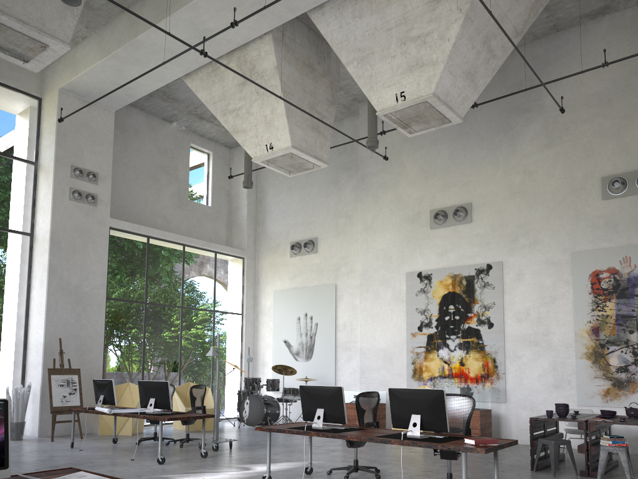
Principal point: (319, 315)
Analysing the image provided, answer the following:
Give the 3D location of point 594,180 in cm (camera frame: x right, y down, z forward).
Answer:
(543, -267, 1080)

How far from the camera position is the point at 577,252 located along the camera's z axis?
1086 cm

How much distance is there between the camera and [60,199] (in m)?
12.3

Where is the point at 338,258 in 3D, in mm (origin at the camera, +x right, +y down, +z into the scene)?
(544, -1582, 15158)

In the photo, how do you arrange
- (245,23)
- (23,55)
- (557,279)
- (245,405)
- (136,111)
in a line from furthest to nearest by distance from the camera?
(136,111) > (245,405) > (557,279) > (245,23) > (23,55)

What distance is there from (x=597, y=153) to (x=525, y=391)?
495 centimetres

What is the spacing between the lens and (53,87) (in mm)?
12625

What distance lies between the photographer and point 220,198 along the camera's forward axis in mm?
17181

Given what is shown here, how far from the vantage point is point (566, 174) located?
11.1 meters

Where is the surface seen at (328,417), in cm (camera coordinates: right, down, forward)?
(12, 129, 694)

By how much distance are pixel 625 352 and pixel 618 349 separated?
0.12m

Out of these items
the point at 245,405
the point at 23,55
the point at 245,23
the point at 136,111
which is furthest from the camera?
the point at 136,111

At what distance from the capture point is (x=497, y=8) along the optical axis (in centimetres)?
870

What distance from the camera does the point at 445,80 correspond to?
8.92 metres

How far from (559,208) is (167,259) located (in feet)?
91.3

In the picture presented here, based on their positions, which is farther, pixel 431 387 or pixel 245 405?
pixel 245 405

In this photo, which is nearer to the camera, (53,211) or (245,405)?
(53,211)

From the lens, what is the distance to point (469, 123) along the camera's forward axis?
12568 mm

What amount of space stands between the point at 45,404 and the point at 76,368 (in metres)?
1.01

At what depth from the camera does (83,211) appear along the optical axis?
1275cm

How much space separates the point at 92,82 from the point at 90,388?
6897mm

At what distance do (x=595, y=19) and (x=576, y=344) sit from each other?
258 inches

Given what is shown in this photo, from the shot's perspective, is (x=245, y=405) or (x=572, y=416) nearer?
(x=572, y=416)
